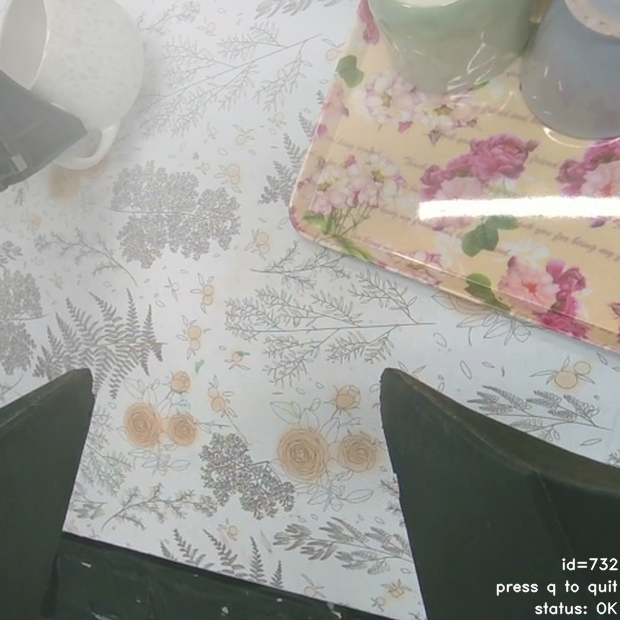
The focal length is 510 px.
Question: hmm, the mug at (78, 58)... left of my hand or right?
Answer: Left.

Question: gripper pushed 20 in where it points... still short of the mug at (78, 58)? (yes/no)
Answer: No.

